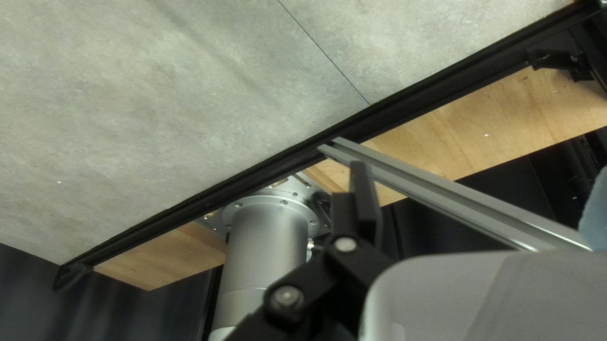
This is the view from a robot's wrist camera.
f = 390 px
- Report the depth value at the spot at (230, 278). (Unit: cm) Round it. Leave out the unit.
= 42
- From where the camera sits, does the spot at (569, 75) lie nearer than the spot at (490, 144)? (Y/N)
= Y.
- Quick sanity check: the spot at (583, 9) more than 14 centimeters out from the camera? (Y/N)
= Y.
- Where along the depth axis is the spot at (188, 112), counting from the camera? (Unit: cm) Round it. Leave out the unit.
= 36
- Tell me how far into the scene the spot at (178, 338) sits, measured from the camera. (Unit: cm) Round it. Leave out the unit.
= 85
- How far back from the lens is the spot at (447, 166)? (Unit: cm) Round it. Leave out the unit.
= 40
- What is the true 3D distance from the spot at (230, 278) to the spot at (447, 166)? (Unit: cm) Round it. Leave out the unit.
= 26
